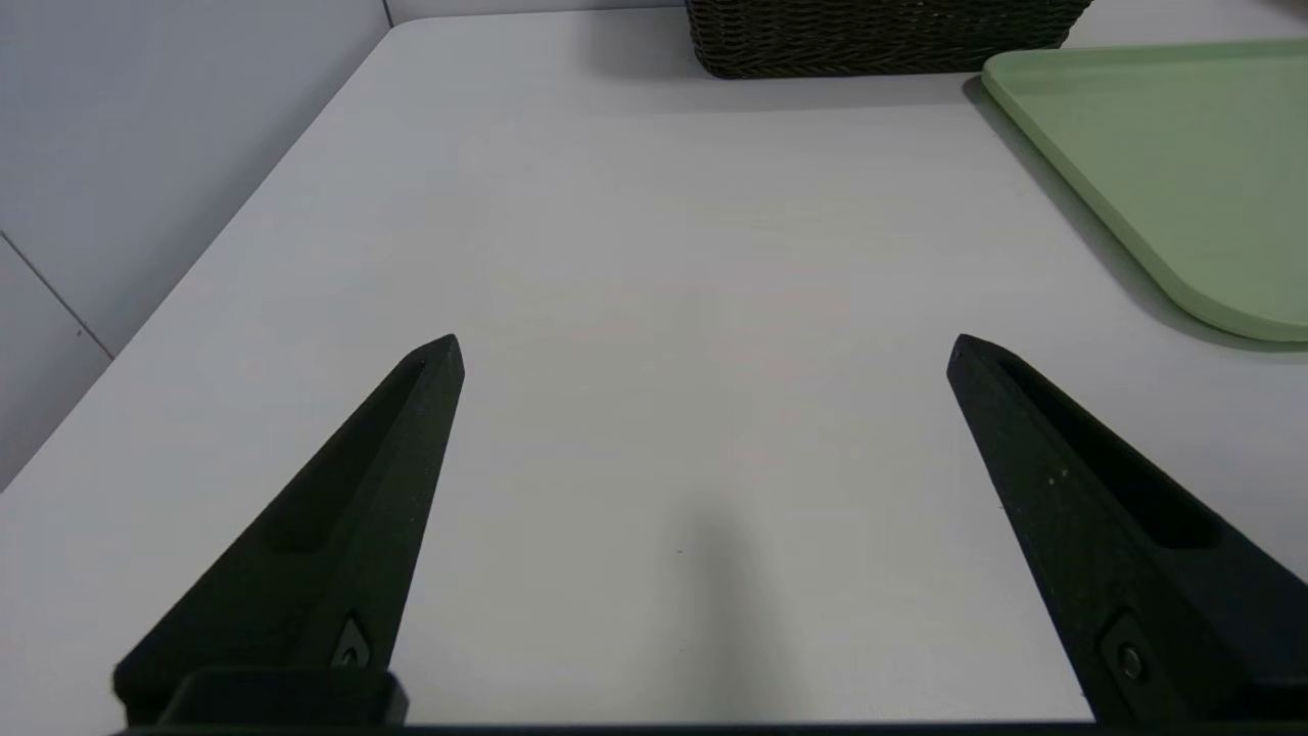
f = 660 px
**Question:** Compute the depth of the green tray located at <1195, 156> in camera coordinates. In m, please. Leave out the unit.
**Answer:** 0.340

